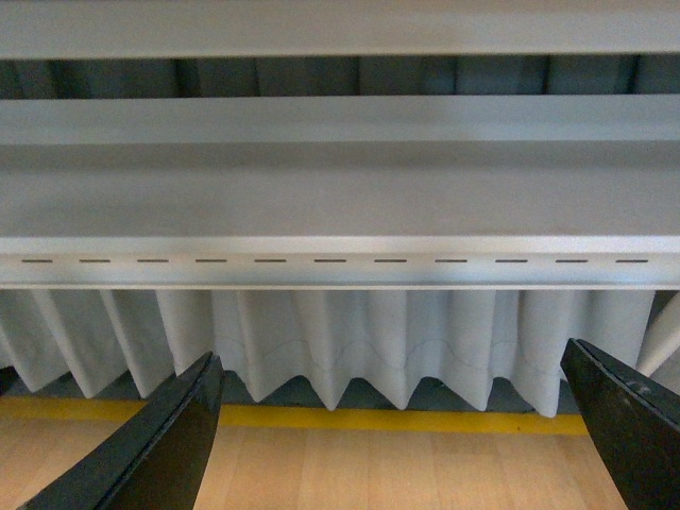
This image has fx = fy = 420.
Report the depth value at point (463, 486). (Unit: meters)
about 0.711 meters
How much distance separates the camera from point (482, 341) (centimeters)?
about 74.2 centimeters
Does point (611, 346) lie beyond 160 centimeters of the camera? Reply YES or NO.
NO
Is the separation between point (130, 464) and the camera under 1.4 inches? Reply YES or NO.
NO
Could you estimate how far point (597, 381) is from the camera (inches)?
about 3.4 inches
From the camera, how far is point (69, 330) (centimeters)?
about 77.4 centimeters
